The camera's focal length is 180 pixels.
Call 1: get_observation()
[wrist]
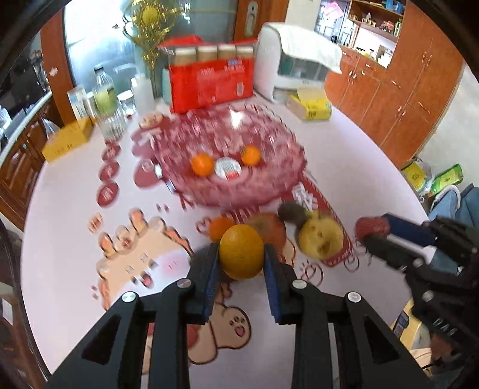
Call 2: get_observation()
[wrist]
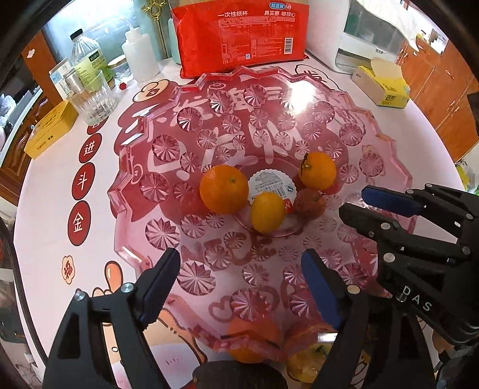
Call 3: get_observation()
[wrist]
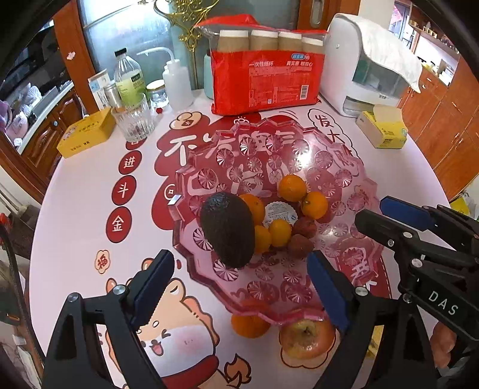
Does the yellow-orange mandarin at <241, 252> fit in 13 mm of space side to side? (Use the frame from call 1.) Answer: nope
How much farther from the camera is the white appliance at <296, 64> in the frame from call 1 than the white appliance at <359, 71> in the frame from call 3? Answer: 176 mm
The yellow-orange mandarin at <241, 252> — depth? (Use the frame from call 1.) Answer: 108 mm
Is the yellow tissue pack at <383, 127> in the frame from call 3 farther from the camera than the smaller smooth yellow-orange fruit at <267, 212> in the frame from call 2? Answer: yep
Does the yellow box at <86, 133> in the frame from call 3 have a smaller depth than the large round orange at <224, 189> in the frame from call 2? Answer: nope
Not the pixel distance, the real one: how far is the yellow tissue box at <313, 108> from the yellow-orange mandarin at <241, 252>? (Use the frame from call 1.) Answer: 564 mm
